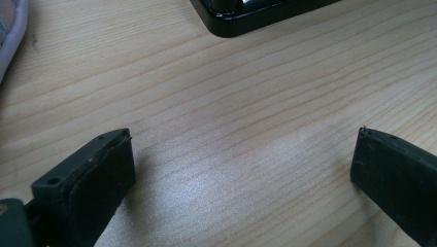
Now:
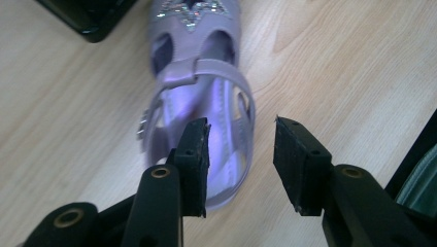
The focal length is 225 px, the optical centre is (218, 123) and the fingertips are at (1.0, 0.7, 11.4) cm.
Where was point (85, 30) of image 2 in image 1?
[218, 13]
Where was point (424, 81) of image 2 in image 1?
out of view
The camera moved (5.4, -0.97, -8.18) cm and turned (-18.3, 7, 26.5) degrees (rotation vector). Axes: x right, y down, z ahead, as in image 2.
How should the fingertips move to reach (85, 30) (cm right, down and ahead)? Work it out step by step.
Same point in image 1: (218, 13)
Lens distortion: small
Corrected for the turn = (218, 13) rotated by (18.3, -7, -26.5) degrees = (105, -75)
Shift in y = -75 - 30 = -105 px
Pixels from centre = -75 - 123 = -198 px
Depth = (focal length * move down - pixels from centre * move ahead) / shift = (225 * (-0.97) - (-198) * (-8.18)) / (-105) = (-218.25 - 1619.64) / (-105) = -1837.89 / (-105) = 17.5 cm
Right of the camera ~ -10.5 cm
Down from the camera ~ -7.4 cm
Offset = (right, down, depth) - fingertips = (-10.5, -7.4, 17.5) - (1.0, 0.7, 11.4) = (-11.5, -8.1, 6.1) cm
Is that point where the fingertips would close? no
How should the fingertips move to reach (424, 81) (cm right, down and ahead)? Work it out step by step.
Same point in image 1: out of view, so can't triangulate
Depth ~ 17.7 cm
Right of the camera ~ 16.4 cm
Down from the camera ~ -3.3 cm
Offset = (right, down, depth) - fingertips = (16.4, -3.3, 17.7) - (1.0, 0.7, 11.4) = (15.4, -4.0, 6.3) cm
Is that point where the fingertips would close? no
